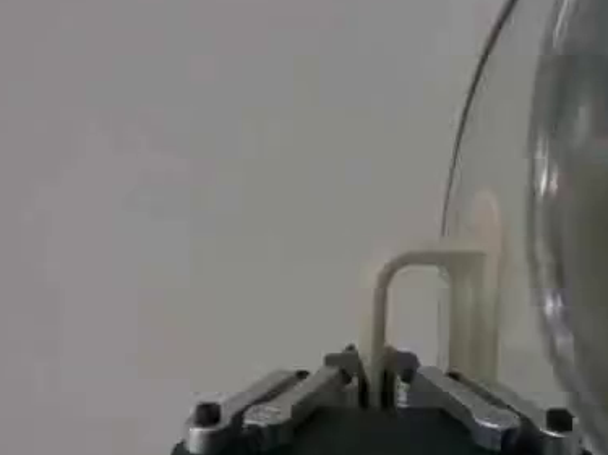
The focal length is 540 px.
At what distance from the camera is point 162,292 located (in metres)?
0.499

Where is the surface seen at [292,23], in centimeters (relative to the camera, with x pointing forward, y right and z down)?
(47.7, -0.9, -18.1)

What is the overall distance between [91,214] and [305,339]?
0.226 metres

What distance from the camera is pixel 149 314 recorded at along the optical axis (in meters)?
0.501

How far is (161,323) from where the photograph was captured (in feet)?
1.641

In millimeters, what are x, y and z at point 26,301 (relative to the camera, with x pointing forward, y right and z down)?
(513, -254, 69)

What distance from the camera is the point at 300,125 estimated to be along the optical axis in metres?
0.481

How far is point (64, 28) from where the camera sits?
0.494 metres

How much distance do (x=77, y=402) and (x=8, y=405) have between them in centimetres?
6.6

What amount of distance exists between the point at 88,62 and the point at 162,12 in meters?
0.081

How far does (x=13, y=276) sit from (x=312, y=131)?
305 millimetres

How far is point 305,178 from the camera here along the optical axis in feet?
1.586

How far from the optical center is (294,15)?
0.476 m

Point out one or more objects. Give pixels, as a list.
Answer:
- thin cream lid handle [419, 306]

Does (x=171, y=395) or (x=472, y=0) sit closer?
(x=472, y=0)

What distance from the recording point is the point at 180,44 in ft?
1.587
